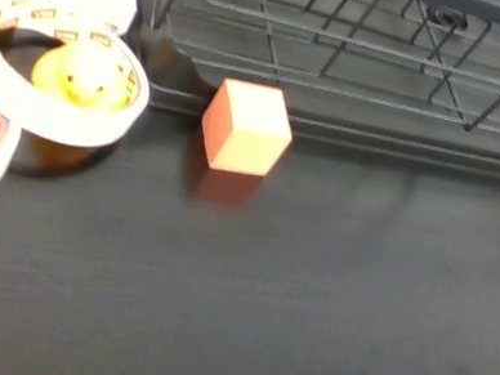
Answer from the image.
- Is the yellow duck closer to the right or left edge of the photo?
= left
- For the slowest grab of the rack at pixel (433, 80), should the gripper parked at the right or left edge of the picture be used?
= left
